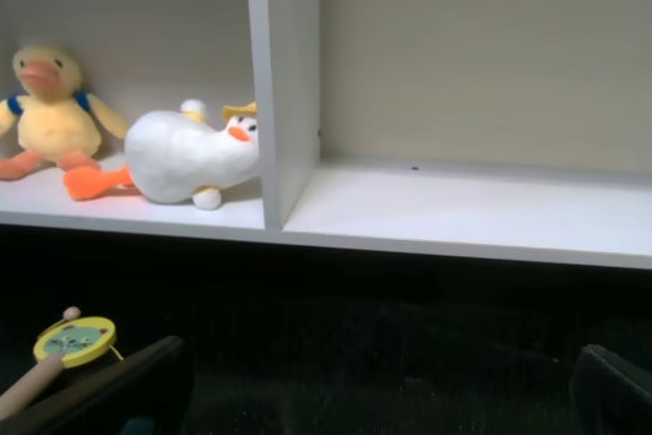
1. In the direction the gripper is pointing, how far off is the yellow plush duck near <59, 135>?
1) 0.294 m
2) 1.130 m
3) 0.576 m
1
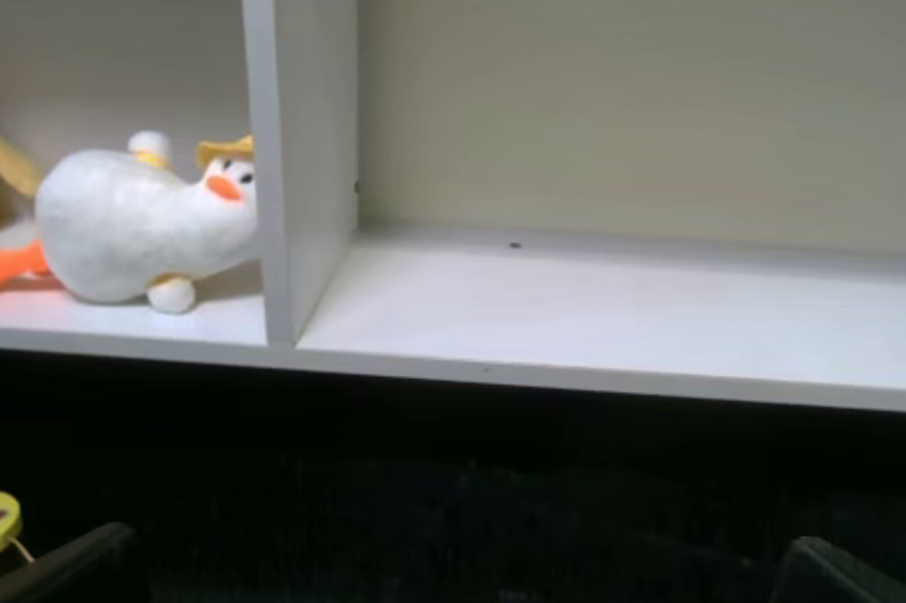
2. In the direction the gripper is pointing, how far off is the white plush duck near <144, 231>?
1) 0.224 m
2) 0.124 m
1
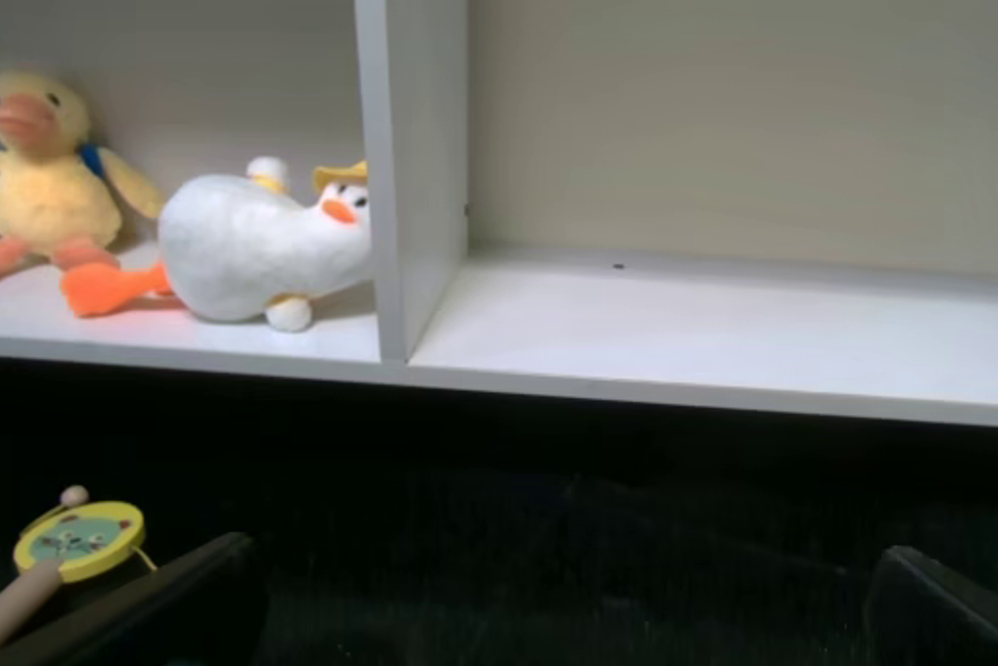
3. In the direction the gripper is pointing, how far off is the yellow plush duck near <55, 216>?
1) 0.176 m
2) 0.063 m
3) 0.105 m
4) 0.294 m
4
